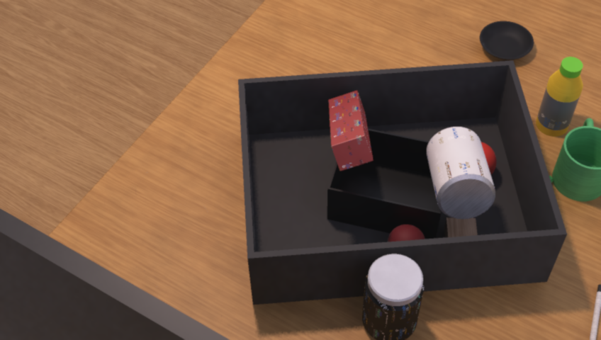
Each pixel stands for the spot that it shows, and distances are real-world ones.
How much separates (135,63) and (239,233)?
5.293ft

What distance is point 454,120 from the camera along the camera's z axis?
137.4cm

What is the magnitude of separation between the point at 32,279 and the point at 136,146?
0.48 meters

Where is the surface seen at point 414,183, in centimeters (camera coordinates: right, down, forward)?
(16.8, 1.9, 130.0)

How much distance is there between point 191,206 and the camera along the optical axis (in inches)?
50.67

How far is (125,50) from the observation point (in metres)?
2.79

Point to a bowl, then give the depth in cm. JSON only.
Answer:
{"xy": [506, 40], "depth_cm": 147.5}

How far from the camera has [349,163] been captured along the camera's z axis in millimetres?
1124

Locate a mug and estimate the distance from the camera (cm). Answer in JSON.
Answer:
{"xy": [575, 173], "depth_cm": 124.4}

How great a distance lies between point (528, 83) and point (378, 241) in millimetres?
393

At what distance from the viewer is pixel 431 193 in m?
1.29

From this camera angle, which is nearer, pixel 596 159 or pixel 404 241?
pixel 404 241

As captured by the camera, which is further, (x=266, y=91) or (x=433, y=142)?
(x=266, y=91)

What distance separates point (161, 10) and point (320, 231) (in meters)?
1.81

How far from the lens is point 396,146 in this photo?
4.201ft

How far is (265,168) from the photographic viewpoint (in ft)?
4.34

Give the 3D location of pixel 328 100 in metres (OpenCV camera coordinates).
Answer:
(0.041, -0.103, 1.313)

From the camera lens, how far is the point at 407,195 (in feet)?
4.22

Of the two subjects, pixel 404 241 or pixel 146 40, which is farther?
pixel 146 40
